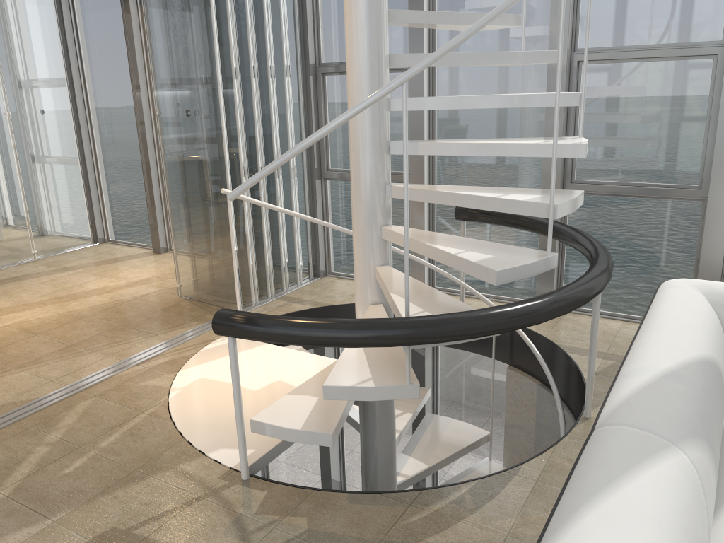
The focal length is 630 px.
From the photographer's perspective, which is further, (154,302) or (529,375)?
(154,302)

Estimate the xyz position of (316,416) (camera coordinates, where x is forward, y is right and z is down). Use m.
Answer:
(2.51, -0.18, 0.58)

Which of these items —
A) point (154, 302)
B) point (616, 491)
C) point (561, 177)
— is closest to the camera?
point (616, 491)

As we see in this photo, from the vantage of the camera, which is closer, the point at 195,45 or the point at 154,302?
the point at 195,45

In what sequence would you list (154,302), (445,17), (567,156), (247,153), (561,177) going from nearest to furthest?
1. (567,156)
2. (445,17)
3. (561,177)
4. (247,153)
5. (154,302)

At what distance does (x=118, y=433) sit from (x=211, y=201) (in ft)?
5.93

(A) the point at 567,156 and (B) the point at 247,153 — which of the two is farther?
(B) the point at 247,153

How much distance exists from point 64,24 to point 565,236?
4996 mm

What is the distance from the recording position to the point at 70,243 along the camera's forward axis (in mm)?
6119

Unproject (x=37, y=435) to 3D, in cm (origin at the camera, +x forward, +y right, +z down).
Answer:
(282, -146, 74)

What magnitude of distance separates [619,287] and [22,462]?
11.0 feet

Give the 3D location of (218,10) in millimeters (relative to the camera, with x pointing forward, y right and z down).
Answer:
(3875, -885, -1610)

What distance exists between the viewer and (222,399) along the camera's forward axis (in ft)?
10.2

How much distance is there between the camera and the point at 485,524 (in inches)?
84.9

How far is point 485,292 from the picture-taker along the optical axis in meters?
4.40

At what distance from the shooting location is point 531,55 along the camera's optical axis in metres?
3.09

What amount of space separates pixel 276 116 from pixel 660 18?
2.42 metres

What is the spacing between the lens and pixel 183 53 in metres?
3.97

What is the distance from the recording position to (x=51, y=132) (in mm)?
5818

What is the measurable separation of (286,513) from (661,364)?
4.46ft

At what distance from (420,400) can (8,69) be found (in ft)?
14.6

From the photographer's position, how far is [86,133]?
610 cm

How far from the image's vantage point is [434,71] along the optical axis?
4169 millimetres
